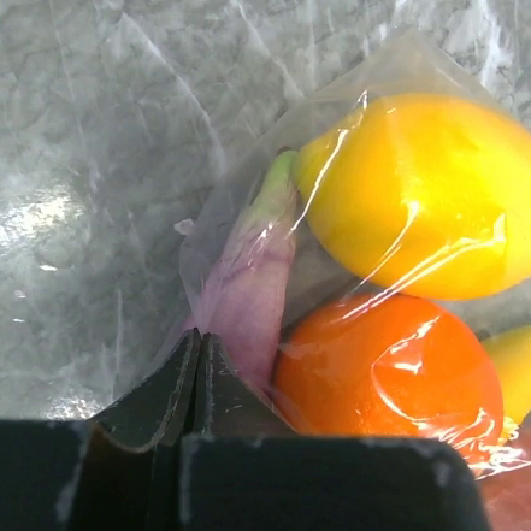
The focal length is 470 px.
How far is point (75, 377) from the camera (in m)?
0.178
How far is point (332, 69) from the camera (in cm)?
17.6
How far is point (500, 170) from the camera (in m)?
0.138
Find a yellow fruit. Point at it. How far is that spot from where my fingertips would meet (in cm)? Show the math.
Where the fingertips would meet: pixel (203, 343), depth ~ 14.9 cm
Yellow fruit: pixel (434, 196), depth ~ 13.5 cm
Forward = object depth - fingertip depth = 13.5 - 14.9 = -1.4 cm
Right of the fingertips ~ 6.7 cm
Down from the fingertips ~ -4.4 cm
Distance = sqrt(forward**2 + right**2 + down**2) = sqrt((-1.4)**2 + 6.7**2 + (-4.4)**2) = 8.1 cm
